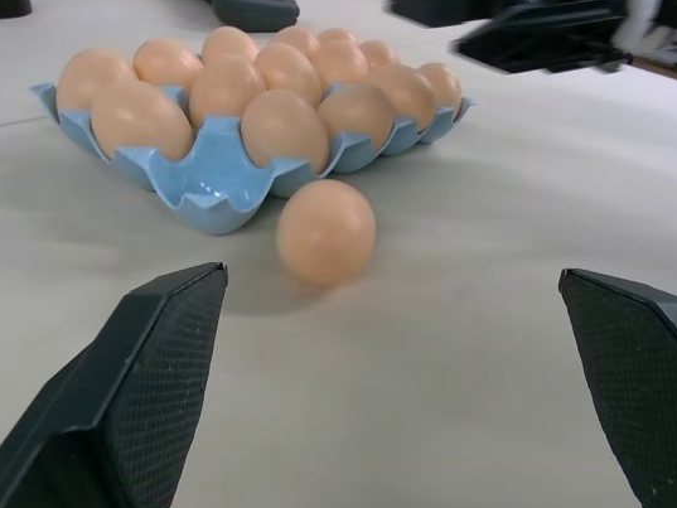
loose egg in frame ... Y
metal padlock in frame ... N
